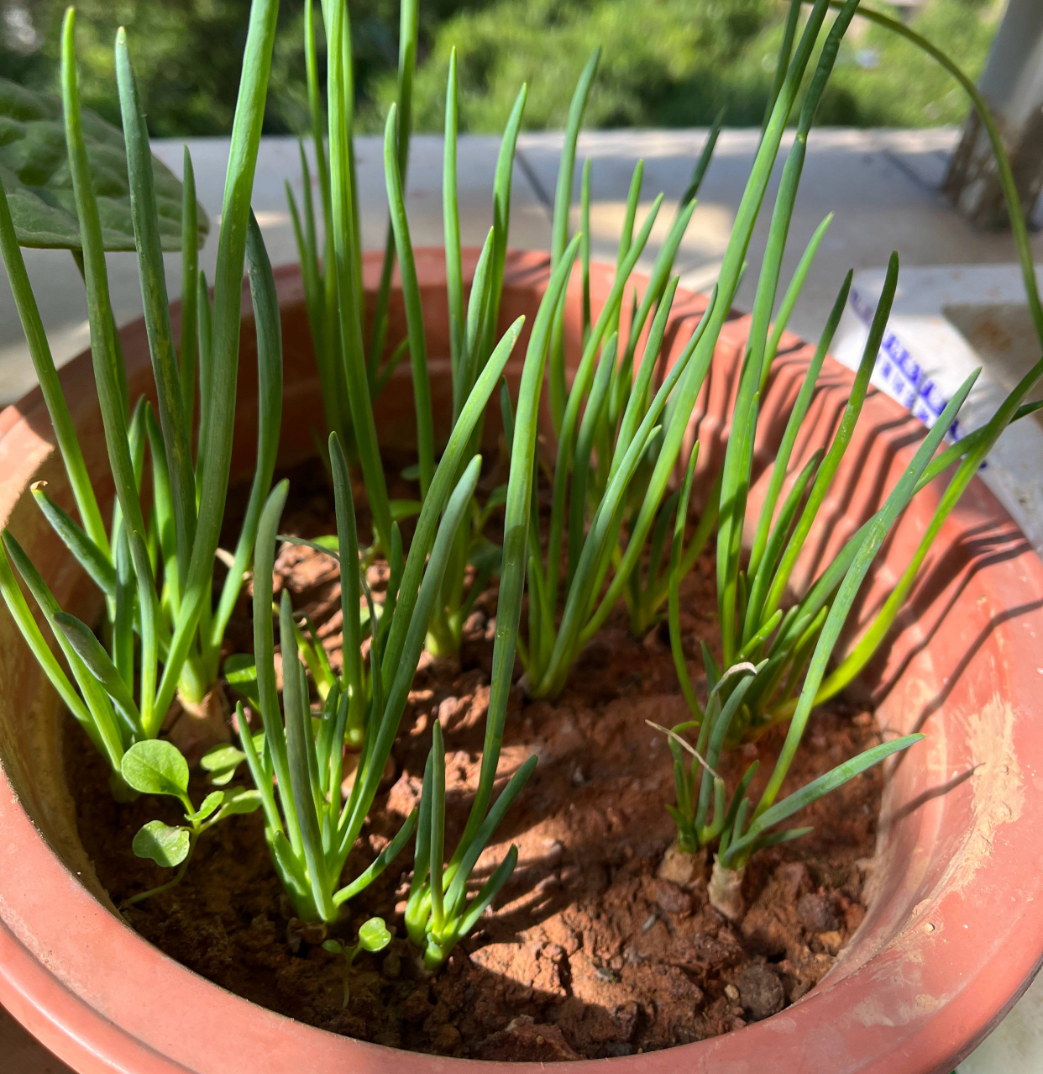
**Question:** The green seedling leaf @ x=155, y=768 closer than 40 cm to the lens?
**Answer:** Yes

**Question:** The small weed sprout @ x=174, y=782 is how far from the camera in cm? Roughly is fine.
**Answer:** 33 cm

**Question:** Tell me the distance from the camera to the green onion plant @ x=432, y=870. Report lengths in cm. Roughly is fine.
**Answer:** 30 cm

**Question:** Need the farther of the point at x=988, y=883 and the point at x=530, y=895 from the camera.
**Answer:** The point at x=530, y=895

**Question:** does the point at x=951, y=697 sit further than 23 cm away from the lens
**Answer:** Yes

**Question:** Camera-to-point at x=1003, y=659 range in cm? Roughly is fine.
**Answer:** 33 cm

